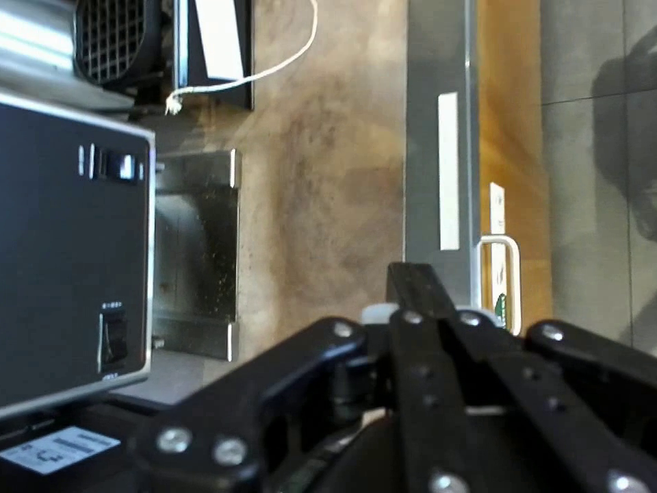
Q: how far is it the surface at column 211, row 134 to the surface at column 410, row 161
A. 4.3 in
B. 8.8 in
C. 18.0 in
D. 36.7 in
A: B.
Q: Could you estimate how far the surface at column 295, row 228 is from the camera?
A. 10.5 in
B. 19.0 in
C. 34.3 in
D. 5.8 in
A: B.
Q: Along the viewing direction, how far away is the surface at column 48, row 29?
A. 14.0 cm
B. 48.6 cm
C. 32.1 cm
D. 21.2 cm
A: B.
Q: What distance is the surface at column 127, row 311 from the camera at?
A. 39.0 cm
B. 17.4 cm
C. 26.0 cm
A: A.
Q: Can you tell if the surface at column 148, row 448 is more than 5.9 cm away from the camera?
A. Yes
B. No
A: A.
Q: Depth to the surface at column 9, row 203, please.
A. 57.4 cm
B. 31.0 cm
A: B.
